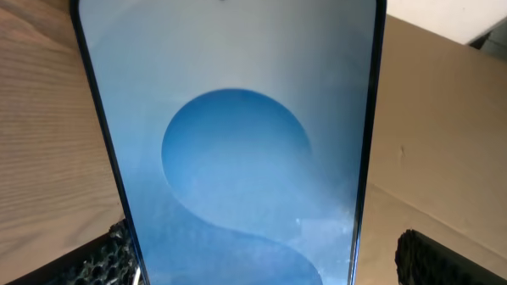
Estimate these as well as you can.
From what the wrist cam shows, up or down to be dead-on the phone?
[A] down [B] up
B
Lateral shift needed to align the end effector with the phone? No need to be exact.
8 mm left
